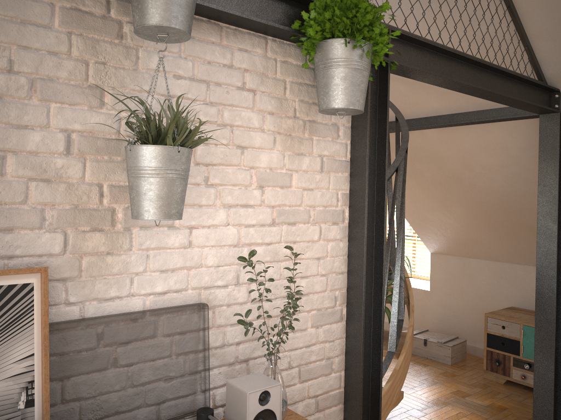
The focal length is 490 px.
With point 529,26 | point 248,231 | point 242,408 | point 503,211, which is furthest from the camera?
point 503,211

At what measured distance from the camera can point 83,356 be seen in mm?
1405

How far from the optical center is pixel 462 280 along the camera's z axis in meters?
5.61

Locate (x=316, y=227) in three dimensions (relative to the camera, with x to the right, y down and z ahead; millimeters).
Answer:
(148, 158, 1998)

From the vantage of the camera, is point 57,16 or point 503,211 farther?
point 503,211

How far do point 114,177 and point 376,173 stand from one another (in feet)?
3.81

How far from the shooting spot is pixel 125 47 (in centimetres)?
149

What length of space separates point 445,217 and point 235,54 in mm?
4007

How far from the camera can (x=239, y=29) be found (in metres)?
1.75

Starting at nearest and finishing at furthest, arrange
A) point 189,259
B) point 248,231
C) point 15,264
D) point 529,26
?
point 15,264 < point 189,259 < point 248,231 < point 529,26

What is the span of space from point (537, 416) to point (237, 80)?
3.12m

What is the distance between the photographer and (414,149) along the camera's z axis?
4.54 m

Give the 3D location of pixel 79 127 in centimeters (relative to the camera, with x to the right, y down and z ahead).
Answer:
(-58, -18, 141)

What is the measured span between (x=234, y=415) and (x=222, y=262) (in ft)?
1.63

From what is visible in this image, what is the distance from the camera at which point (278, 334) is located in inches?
65.1

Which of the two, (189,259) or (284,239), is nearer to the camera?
(189,259)

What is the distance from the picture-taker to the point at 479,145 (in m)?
4.05

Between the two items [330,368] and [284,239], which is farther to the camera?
[330,368]

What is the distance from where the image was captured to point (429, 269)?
21.6 ft

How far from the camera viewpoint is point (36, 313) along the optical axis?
1293 millimetres

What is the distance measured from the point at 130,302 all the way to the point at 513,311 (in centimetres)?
449

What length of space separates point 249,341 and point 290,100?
93 cm

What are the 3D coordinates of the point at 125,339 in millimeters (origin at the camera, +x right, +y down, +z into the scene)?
(-475, 459, 1485)
